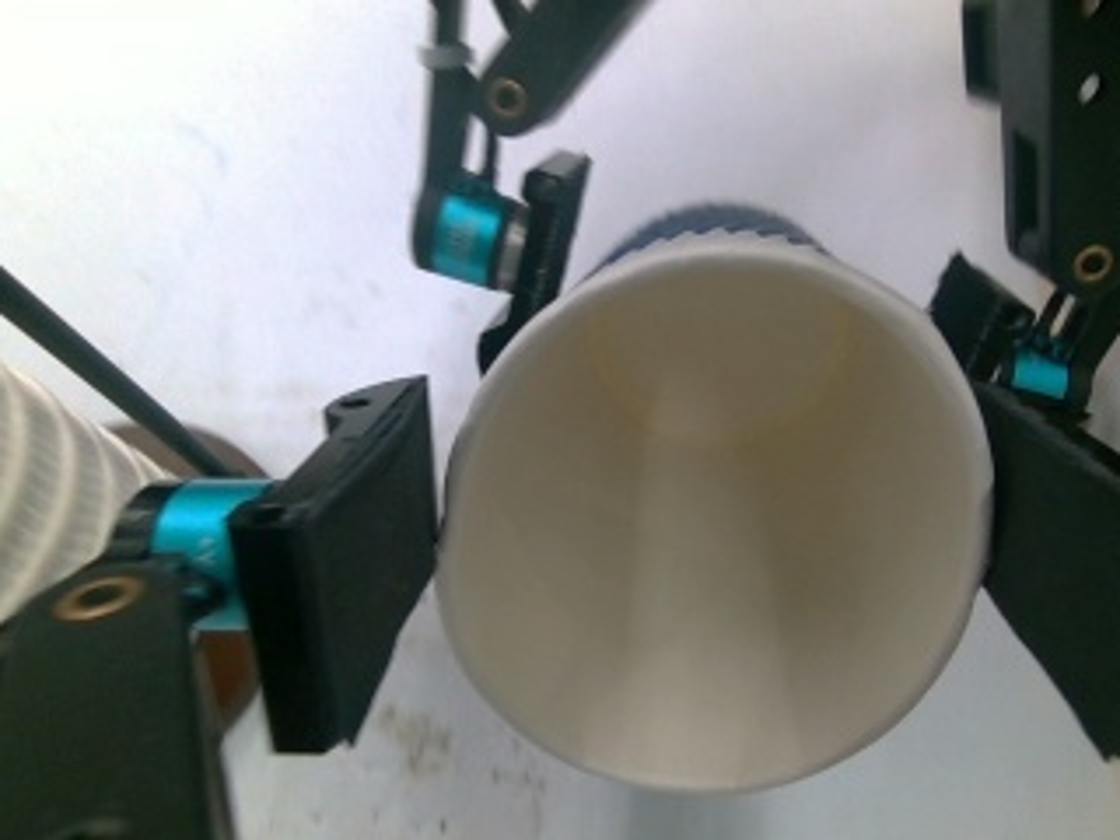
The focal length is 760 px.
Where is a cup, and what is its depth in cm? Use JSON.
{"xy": [722, 467], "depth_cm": 15.0}
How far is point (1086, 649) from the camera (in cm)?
7.8
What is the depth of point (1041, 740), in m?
0.19
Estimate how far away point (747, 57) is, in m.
0.31
